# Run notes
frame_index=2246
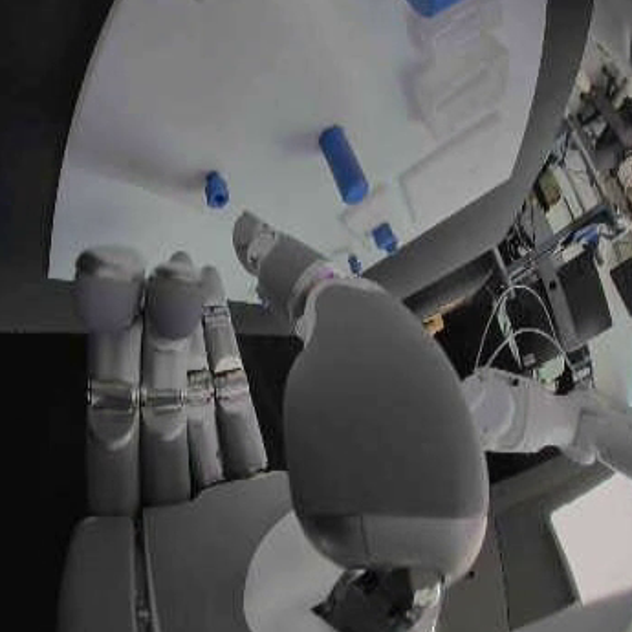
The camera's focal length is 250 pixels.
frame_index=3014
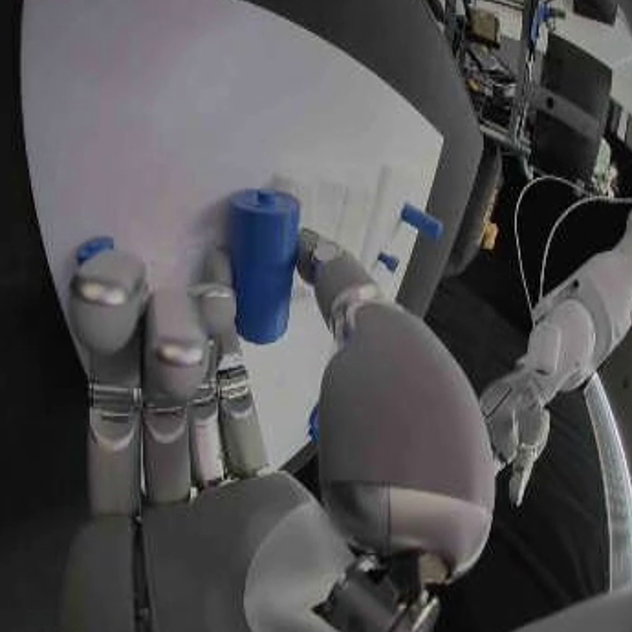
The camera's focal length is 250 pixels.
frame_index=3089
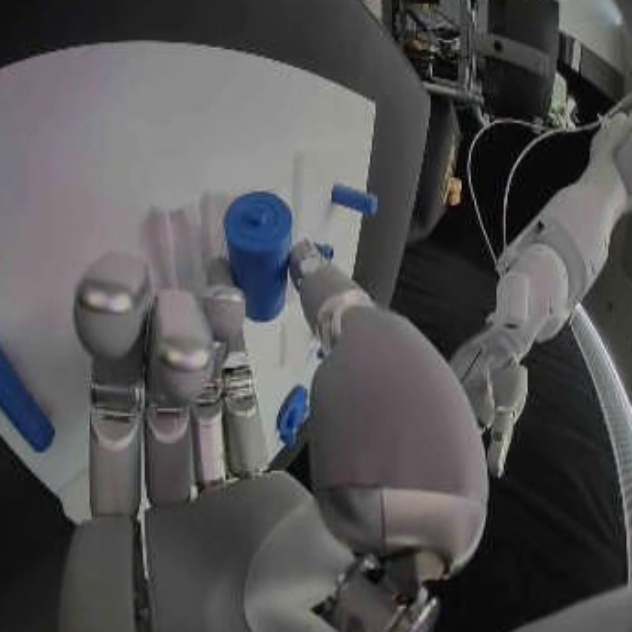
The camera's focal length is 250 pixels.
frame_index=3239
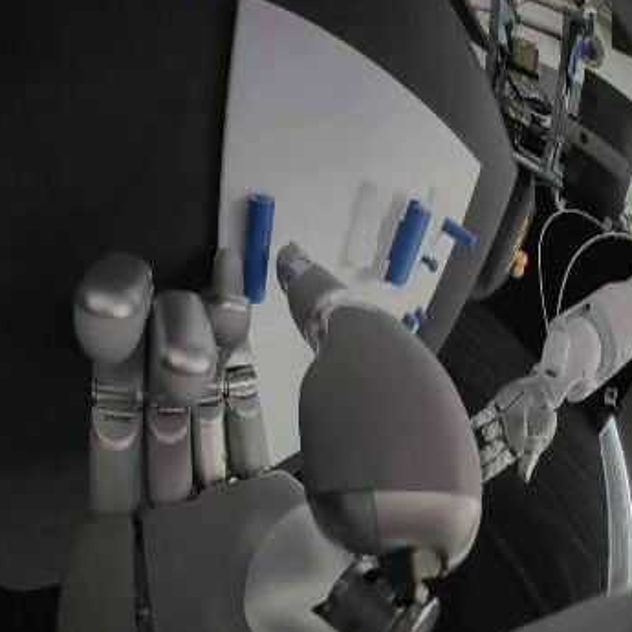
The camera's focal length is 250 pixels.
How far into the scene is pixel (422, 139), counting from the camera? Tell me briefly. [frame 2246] Along the camera's viewing axis, pixel (422, 139) is 18.3 centimetres out.
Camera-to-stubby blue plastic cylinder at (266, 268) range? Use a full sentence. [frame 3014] Relative to the camera, the stubby blue plastic cylinder at (266, 268) sits at a depth of 10.7 centimetres.
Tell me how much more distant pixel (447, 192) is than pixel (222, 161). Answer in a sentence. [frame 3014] The distance from the camera to pixel (447, 192) minus the distance to pixel (222, 161) comes out to 29.1 centimetres.
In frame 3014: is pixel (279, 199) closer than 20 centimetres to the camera yes
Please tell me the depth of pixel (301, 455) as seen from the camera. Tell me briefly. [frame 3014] The distance between the lens and pixel (301, 455) is 40.4 centimetres.
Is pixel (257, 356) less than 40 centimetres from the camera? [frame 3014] yes
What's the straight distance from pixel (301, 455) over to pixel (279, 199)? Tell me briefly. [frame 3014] The estimated distance from pixel (279, 199) to pixel (301, 455) is 38.1 centimetres.
